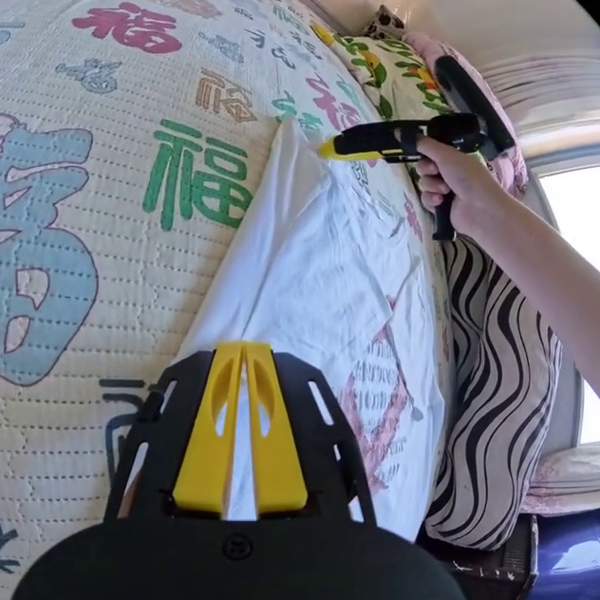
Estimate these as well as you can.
depth from camera for pixel (191, 481)
=> About 2.1 in.
How much more depth does pixel (346, 309) have than pixel (22, 384)?
=> About 7.9 in.
How far is pixel (94, 447) to pixel (191, 481)?
=> About 3.2 in.
Is pixel (320, 126) or pixel (94, 447) the nearer one?
=> Pixel (94, 447).
